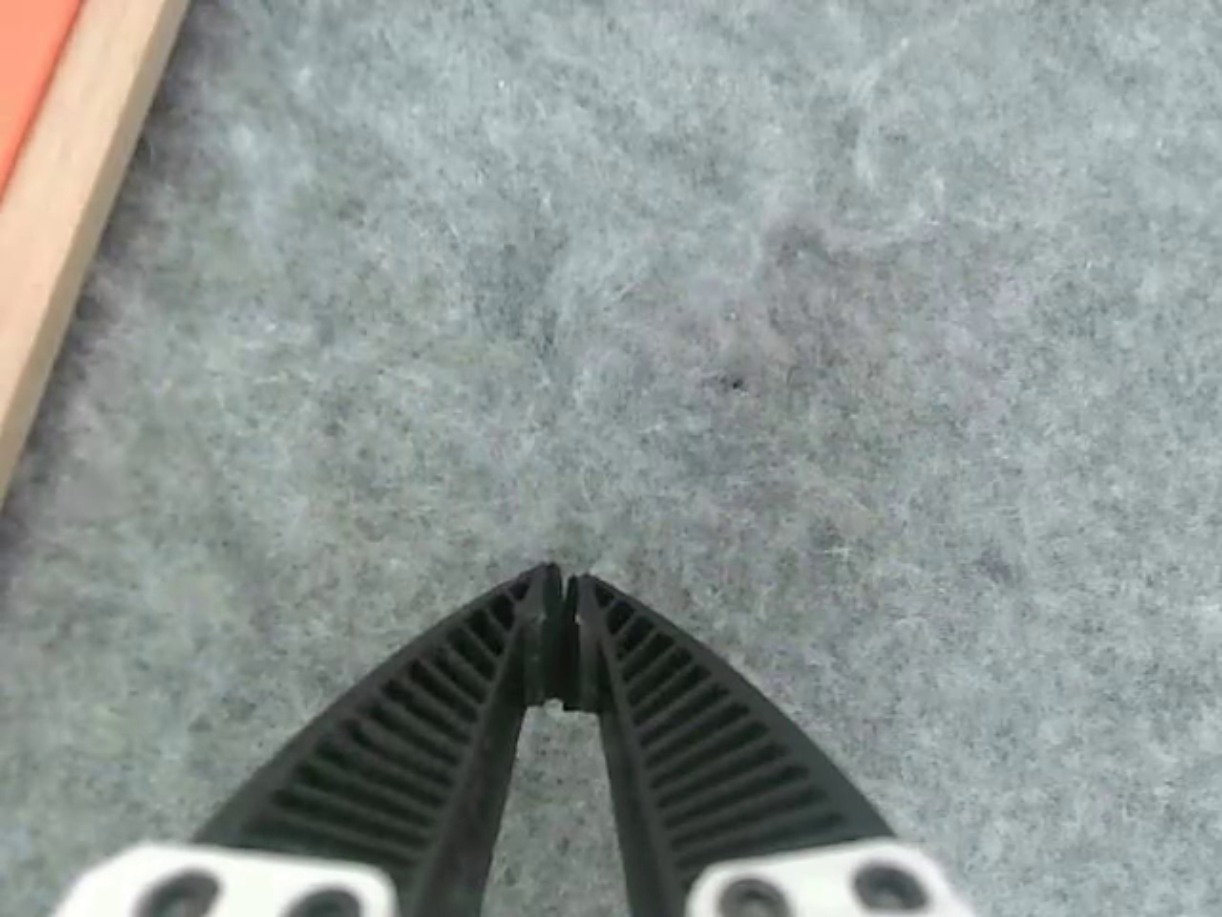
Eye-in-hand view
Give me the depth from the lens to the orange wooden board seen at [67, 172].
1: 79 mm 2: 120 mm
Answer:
2
